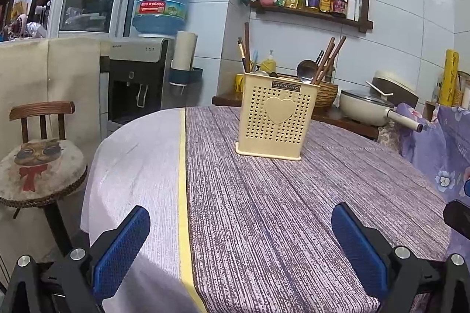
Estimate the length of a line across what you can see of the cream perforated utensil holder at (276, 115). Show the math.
True size ≈ 13.3 cm
Edges: (240, 113), (309, 122)
Apparent size = √((309 − 240)² + (122 − 113)²) = 70 px
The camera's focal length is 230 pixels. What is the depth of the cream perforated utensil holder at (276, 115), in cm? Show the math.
Depth = focal length × true size ÷ apparent size = 230 × 13.3 ÷ 70 = 43.7 cm
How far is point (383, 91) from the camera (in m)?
1.013
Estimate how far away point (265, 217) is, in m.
0.264
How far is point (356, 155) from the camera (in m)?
0.518
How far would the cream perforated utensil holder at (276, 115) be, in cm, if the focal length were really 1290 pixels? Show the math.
Depth = focal length × true size ÷ apparent size = 1290 × 13.3 ÷ 70 = 245.1 cm
